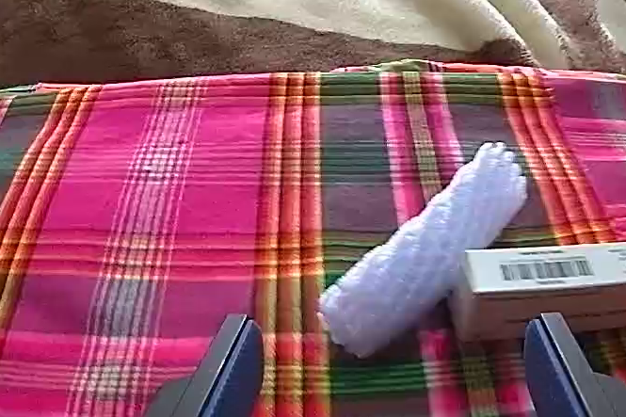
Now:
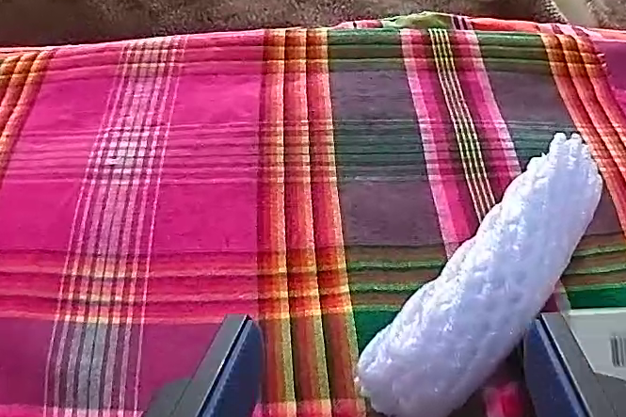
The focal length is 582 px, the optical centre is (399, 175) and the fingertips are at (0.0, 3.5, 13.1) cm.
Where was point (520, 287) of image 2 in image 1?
[444, 251]
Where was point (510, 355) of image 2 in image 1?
[439, 302]
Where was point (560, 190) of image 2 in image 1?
[483, 184]
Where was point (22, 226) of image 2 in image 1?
[75, 212]
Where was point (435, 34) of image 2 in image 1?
[408, 76]
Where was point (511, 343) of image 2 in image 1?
[437, 292]
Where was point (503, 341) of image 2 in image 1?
[429, 289]
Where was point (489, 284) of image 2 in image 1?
[418, 245]
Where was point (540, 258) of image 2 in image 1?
[463, 232]
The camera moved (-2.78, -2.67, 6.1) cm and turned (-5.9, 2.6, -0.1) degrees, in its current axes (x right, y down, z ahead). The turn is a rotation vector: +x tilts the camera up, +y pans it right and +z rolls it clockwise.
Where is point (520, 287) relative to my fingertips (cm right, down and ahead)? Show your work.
In image 1: (444, 251)
Lens distortion: small
Without the rotation = (444, 251) rotated by (5.9, -2.6, 0.1) degrees = (417, 191)
Parallax in x = 417 - 520 = -103 px
Pixels from centre = 417 - 399 = 18 px
Depth = (focal length * move right - pixels from centre * move ahead) / parallax = (582 * (-2.78) - 18 * 6.1) / (-103) = (-1617.96 - 109.8) / (-103) = -1727.76 / (-103) = 16.8 cm
Right of the camera = (x - centre x) * depth / focal length = (520 - 399) * 16.8 / 582 = 3.5 cm
Down from the camera = (y - centre y) * depth / focal length = (287 - 175) * 16.8 / 582 = 3.2 cm
From the fingertips = (right, down, depth) - fingertips = (3.5, 3.2, 16.8) - (0.0, 3.5, 13.1) = (3.5, -0.3, 3.7) cm
If I closed now, would that point be between the fingertips? no
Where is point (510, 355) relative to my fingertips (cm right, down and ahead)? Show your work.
In image 1: (439, 302)
Lens distortion: small
Without the rotation = (439, 302) rotated by (5.9, -2.6, 0.1) degrees = (412, 240)
Parallax in y = 240 - 355 = -115 px
Pixels from centre = 240 - 175 = 65 px
Depth = (focal length * move down - pixels from centre * move ahead) / parallax = (582 * (-2.67) - 65 * 6.1) / (-115) = (-1553.94 - 396.5) / (-115) = -1950.44 / (-115) = 17.0 cm
Right of the camera: about 3.4 cm
Down from the camera: about 5.5 cm
From the fingertips = (right, down, depth) - fingertips = (3.4, 5.5, 17.0) - (0.0, 3.5, 13.1) = (3.4, 2.0, 3.9) cm
If I closed now, would that point be between the fingertips? no
